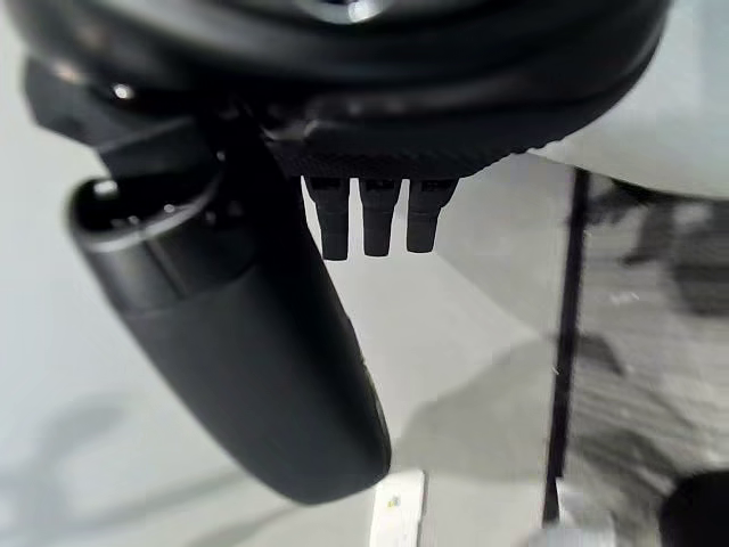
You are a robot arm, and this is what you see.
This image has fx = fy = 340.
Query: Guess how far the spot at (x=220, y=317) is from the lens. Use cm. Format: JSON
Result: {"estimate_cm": 6.2}
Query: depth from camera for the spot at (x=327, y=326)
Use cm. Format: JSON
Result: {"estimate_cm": 7.4}
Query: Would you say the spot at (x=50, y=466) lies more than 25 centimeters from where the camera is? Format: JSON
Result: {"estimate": true}
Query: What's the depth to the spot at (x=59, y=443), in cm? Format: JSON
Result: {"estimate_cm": 40.1}
